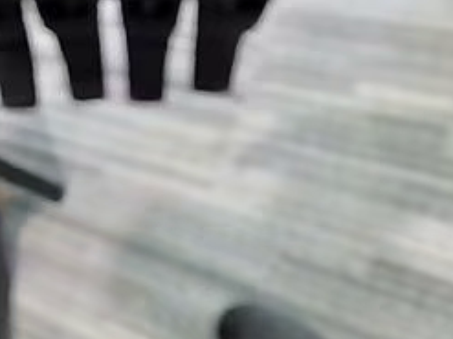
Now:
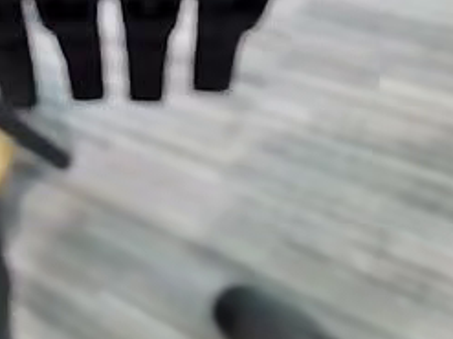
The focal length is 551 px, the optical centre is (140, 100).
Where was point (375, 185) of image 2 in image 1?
[364, 193]
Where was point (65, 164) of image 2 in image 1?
[58, 195]
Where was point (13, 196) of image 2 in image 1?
[11, 233]
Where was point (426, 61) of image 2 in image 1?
[403, 64]
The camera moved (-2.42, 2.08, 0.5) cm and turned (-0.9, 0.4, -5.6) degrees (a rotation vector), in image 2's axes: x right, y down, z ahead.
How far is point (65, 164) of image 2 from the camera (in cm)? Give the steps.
Same point in image 1: (58, 195)
Lens distortion: small
With the camera's turn undone = (58, 195) rotated by (0.9, -0.4, 5.6) degrees = (46, 178)
Shift in x = 46 - 65 = -19 px
Pixels from centre = 46 - 140 = -94 px
Depth = (focal length × move right - pixels from centre × move ahead) / shift = (551 × (-2.42) - (-94) × 0.5) / (-19) = (-1333.42 - (-47)) / (-19) = -1286.42 / (-19) = 67.7 cm
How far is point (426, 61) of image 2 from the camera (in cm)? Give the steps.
Same point in image 1: (403, 64)
Lens distortion: small
With the camera's turn undone = (403, 64) rotated by (0.9, -0.4, 5.6) degrees = (401, 81)
Shift in x = 401 - 426 = -25 px
Pixels from centre = 401 - 140 = 261 px
Depth = (focal length × move right - pixels from centre × move ahead) / shift = (551 × (-2.42) - 261 × 0.5) / (-25) = (-1333.42 - 130.5) / (-25) = -1463.92 / (-25) = 58.6 cm
